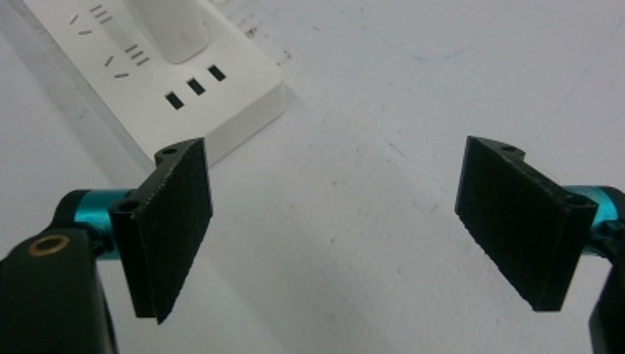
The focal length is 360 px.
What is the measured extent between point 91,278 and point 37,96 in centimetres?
22.5

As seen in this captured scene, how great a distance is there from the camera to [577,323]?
0.179 m

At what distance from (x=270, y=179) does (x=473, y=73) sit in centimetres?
15.3

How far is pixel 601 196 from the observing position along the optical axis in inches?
3.27

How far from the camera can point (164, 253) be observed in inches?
3.13

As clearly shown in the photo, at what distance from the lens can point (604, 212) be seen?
8.1 cm

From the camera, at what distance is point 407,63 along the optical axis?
24.3 cm

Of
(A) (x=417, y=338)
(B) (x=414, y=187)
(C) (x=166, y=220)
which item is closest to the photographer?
(C) (x=166, y=220)

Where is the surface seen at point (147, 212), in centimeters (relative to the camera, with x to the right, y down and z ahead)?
(-3.4, 0.7, 7.3)

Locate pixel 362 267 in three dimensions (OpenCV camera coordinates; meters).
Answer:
(0.026, 0.047, 0.187)

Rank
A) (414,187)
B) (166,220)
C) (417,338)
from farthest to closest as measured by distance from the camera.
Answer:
(414,187)
(417,338)
(166,220)

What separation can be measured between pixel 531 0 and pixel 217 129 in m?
0.254

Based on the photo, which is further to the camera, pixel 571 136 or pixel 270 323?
pixel 571 136

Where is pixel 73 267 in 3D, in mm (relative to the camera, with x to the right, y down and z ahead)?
(-42, 16, 61)

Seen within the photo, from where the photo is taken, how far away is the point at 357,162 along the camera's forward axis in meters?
0.211

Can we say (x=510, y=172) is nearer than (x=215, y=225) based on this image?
Yes

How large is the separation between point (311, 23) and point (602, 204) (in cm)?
21.8

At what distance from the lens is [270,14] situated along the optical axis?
0.258 metres

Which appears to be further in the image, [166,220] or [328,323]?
[328,323]

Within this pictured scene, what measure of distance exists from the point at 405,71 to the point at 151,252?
20.9cm

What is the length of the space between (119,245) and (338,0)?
248 mm

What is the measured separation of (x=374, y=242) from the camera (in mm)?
192

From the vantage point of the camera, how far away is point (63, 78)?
23.0 cm
